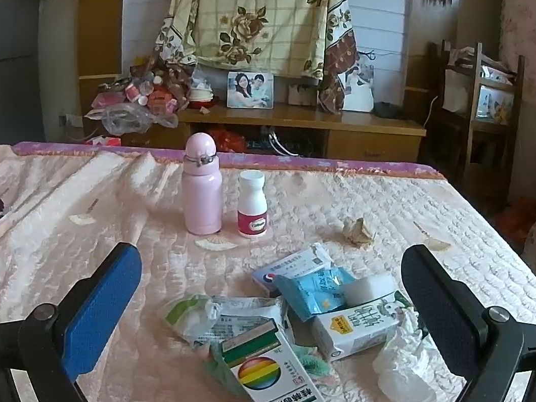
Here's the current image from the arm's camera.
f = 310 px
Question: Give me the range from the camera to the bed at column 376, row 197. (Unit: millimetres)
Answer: 675 mm

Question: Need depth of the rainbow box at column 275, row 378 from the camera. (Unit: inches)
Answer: 8.1 in

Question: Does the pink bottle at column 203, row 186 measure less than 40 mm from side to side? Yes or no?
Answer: no

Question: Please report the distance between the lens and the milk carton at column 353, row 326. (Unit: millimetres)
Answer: 296 mm

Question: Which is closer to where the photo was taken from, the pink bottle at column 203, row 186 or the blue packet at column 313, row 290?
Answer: the blue packet

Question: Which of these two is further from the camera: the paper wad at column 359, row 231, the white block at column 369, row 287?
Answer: the paper wad

